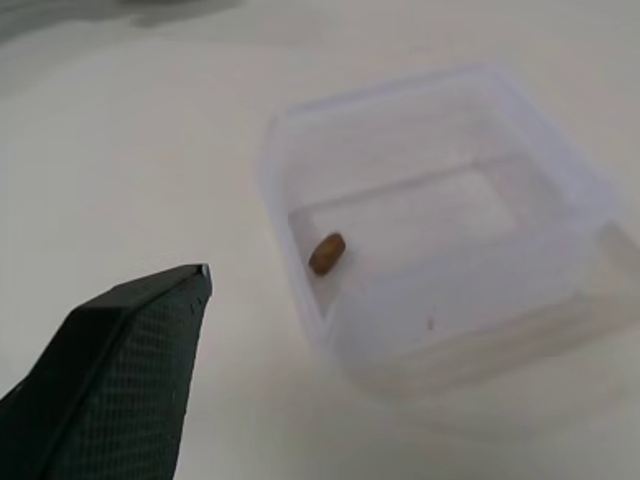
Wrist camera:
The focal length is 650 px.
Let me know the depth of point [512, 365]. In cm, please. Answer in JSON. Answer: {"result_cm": 22.4}
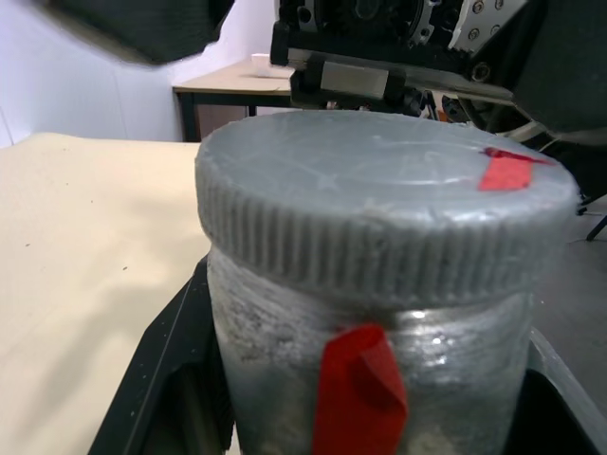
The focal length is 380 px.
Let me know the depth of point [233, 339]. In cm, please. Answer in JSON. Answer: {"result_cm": 6.0}
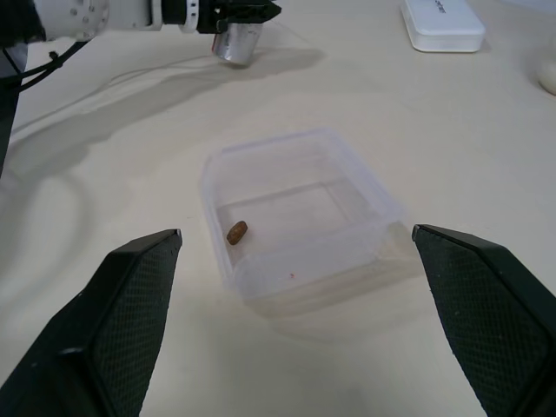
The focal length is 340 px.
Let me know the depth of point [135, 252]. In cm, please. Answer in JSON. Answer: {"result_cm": 7.5}
